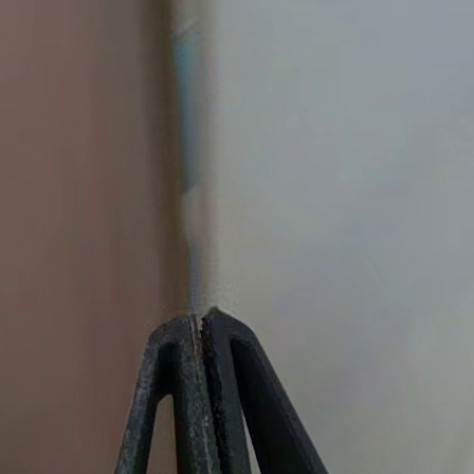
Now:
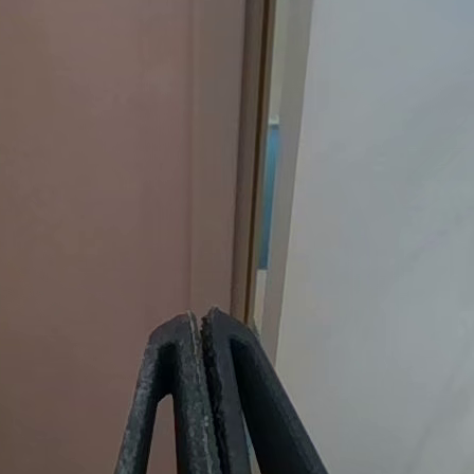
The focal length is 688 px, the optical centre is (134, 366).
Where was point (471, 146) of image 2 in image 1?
[392, 78]
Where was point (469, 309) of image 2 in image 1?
[402, 242]
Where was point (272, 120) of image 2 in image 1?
[180, 71]
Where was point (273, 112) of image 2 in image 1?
[181, 63]
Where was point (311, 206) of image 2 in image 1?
[232, 158]
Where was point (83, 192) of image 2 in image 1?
out of view
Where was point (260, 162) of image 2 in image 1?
[174, 115]
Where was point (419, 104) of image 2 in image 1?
[334, 39]
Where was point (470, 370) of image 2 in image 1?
[408, 300]
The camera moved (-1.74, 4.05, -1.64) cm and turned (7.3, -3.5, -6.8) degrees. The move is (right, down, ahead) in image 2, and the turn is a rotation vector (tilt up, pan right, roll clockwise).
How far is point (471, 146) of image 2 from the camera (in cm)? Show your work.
In image 1: (392, 78)
Lens distortion: small
Corrected for the turn = (392, 78) rotated by (-7.3, 3.5, 6.8) degrees = (456, 204)
Disparity in y = 204 - 146 = 58 px
Pixels from centre = 204 - 366 = -162 px
Depth = (focal length * move down - pixels from centre * move ahead) / disparity = (688 * 4.05 - (-162) * (-1.64)) / 58 = (2786.4 - 265.68) / 58 = 2520.72 / 58 = 43.5 cm
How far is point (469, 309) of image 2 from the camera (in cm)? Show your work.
In image 1: (402, 242)
Lens distortion: small
Corrected for the turn = (402, 242) rotated by (-7.3, 3.5, 6.8) degrees = (456, 364)
Disparity in y = 364 - 309 = 55 px
Pixels from centre = 364 - 366 = -2 px
Depth = (focal length * move down - pixels from centre * move ahead) / disparity = (688 * 4.05 - (-2) * (-1.64)) / 55 = (2786.4 - 3.28) / 55 = 2783.12 / 55 = 50.6 cm
